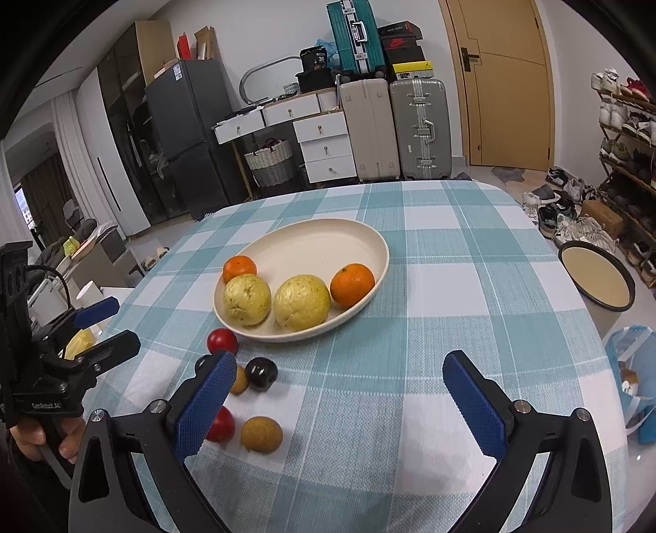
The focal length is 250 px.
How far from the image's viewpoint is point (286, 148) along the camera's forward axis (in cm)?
172.4

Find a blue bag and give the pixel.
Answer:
(632,369)

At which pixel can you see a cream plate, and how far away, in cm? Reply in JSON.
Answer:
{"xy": [312, 246], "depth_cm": 33.6}

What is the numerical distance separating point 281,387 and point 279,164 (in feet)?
6.182

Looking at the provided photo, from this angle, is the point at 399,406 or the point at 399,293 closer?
the point at 399,406

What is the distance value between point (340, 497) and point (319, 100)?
1.889m

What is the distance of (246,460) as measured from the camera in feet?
0.482

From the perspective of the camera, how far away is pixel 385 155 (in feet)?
5.098

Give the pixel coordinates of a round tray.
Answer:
(597,277)

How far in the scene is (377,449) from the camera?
142 mm

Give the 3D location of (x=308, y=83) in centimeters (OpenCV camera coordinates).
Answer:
(-22.1, -141.2, 135.5)

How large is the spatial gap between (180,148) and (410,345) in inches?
90.98

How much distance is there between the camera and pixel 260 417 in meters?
0.153

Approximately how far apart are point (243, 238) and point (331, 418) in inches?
14.12

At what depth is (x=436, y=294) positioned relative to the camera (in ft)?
0.778

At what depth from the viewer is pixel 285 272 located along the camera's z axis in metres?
0.307

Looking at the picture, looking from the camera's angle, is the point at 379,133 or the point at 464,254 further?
the point at 379,133

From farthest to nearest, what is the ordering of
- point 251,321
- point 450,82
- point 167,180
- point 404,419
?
point 167,180
point 450,82
point 251,321
point 404,419

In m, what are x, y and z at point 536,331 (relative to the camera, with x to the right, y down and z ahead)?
(0.179, 0.043, 0.174)

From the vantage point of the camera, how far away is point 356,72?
124.2cm
